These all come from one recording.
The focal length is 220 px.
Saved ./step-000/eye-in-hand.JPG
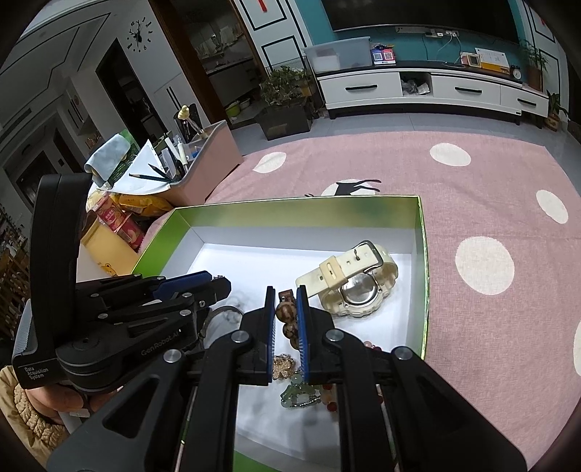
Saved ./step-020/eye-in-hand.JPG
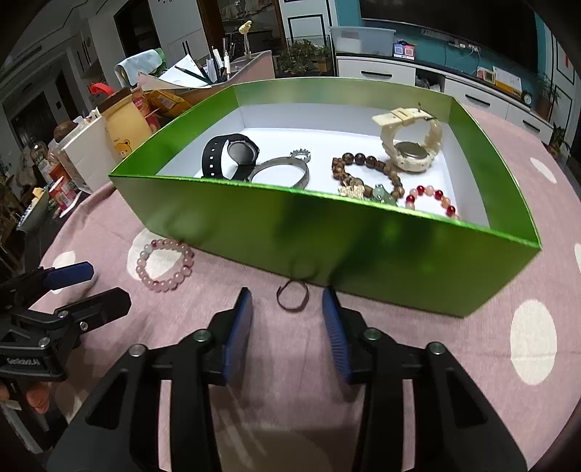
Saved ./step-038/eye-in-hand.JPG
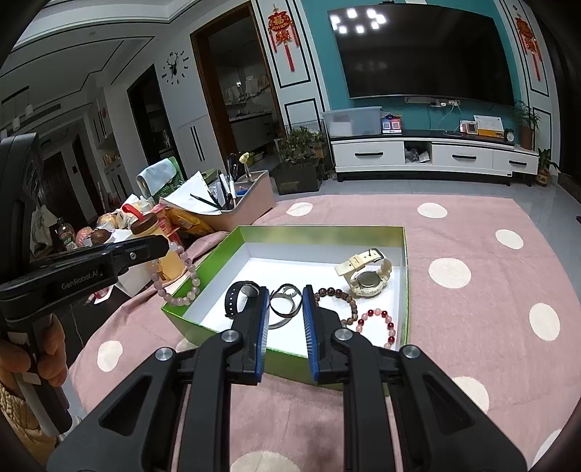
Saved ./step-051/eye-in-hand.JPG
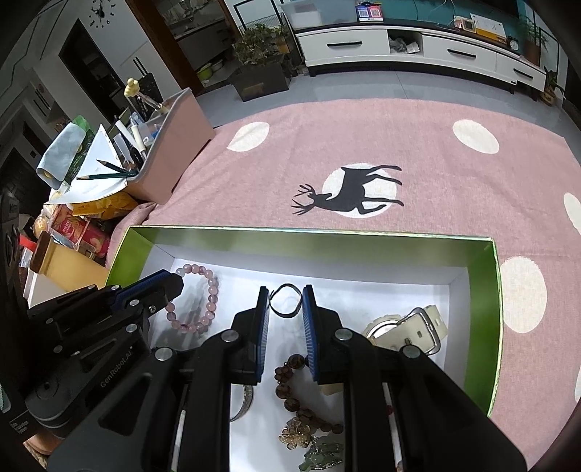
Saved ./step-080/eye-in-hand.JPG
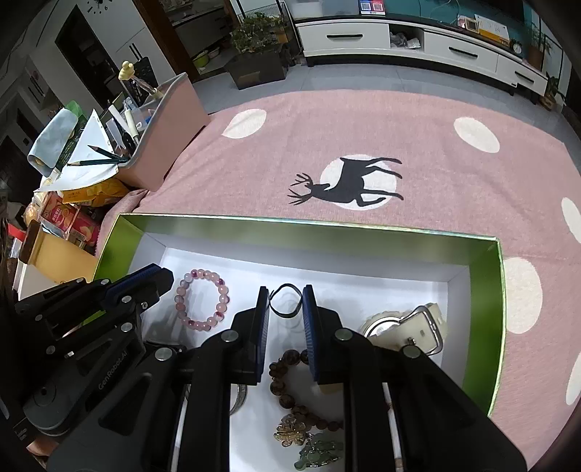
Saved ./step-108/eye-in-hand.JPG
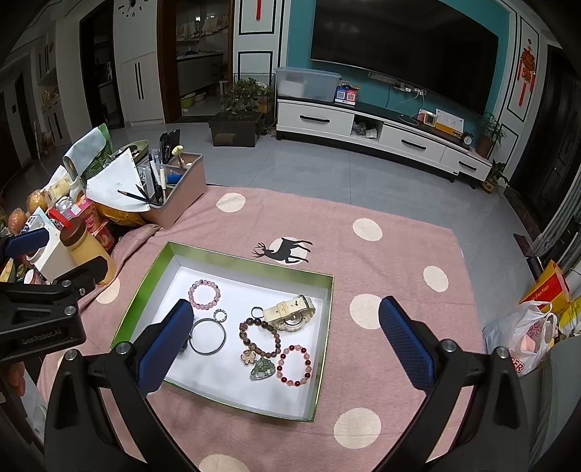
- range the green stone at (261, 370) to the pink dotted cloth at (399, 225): 44.5 cm
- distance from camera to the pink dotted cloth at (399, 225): 50.4 cm
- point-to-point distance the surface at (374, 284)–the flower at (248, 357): 25.8 cm
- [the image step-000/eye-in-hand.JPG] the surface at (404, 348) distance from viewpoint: 6.4 cm
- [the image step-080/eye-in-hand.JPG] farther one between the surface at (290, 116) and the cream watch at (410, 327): The surface at (290, 116)
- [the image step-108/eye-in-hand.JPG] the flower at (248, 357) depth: 28.0 cm
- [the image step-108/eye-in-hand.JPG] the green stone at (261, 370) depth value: 27.3 cm
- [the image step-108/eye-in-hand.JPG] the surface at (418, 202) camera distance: 137.1 cm
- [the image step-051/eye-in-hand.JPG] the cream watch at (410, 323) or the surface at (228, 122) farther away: The surface at (228, 122)
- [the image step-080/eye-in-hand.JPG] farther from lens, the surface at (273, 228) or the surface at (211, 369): The surface at (273, 228)
